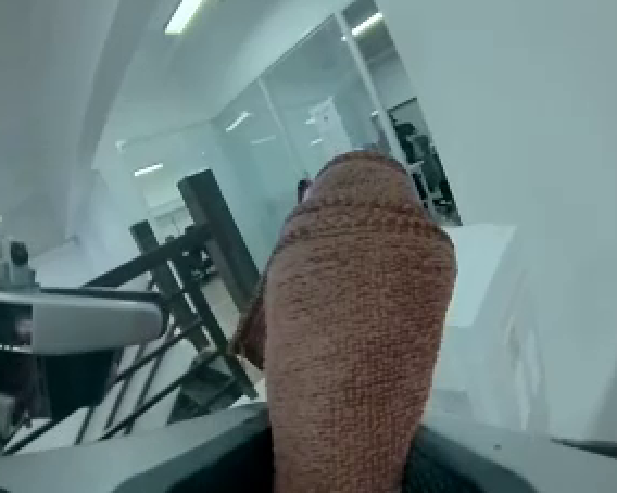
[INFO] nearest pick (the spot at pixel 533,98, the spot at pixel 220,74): The spot at pixel 533,98.
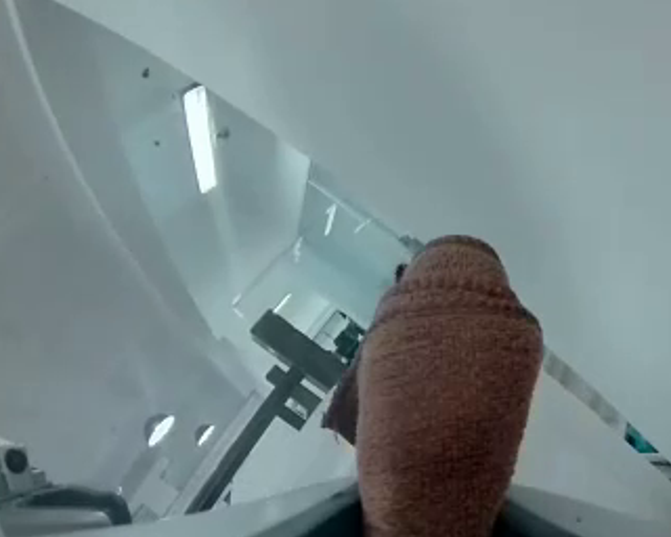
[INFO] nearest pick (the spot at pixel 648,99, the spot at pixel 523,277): The spot at pixel 648,99.
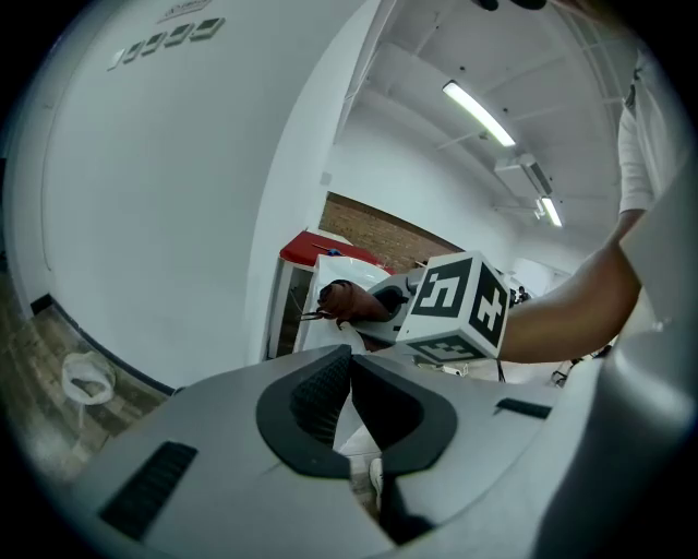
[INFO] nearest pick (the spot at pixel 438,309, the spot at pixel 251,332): The spot at pixel 438,309.
